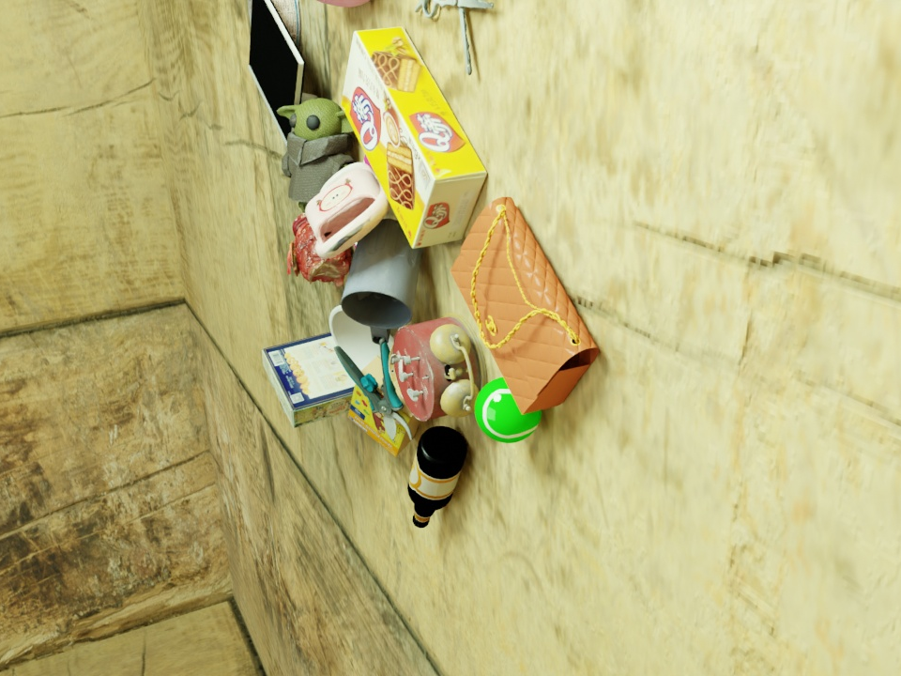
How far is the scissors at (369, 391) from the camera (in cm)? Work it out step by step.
Edges: (336, 346), (395, 437)
Actual size across the view ~ 13.4 cm
Size in the image = sqrt((395 - 336)**2 + (437 - 346)**2) = 108 px
Focal length ~ 860 px
Distance from the camera = focal length * actual size / size in the image = 860 * 13.4 / 108 = 106.7 cm
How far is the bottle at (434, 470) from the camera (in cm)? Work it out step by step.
Edges: (447, 427), (422, 527)
Actual size across the view ~ 13.2 cm
Size in the image = sqrt((447 - 422)**2 + (527 - 427)**2) = 103 px
Distance from the camera = focal length * actual size / size in the image = 860 * 13.2 / 103 = 110.2 cm
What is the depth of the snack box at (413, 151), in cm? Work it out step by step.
Edges: (355, 31), (463, 238)
Actual size across the view ~ 25.3 cm
Size in the image = sqrt((463 - 355)**2 + (238 - 31)**2) = 233 px
Distance from the camera = focal length * actual size / size in the image = 860 * 25.3 / 233 = 93.4 cm
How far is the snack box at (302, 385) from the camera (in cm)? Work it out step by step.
Edges: (294, 341), (325, 417)
Actual size across the view ~ 12.4 cm
Size in the image = sqrt((325 - 294)**2 + (417 - 341)**2) = 82 px
Distance from the camera = focal length * actual size / size in the image = 860 * 12.4 / 82 = 130.0 cm
